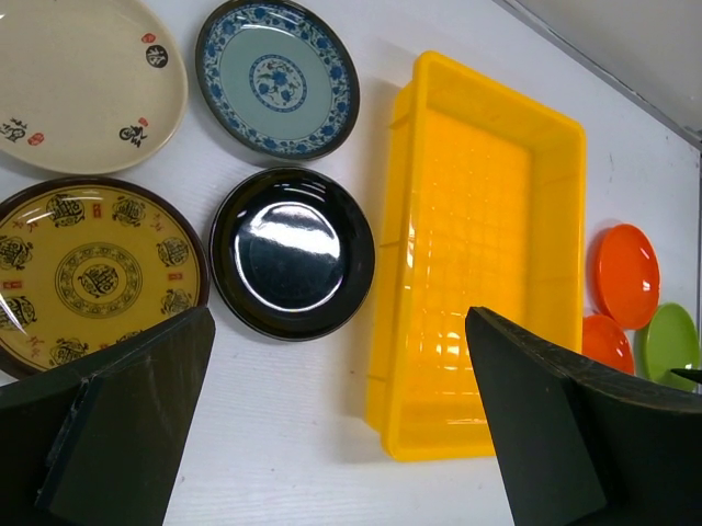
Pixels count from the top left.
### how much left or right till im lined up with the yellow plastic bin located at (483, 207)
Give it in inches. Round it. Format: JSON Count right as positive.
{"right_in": 6}

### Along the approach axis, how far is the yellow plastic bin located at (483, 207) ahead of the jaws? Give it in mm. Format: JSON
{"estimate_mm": 285}

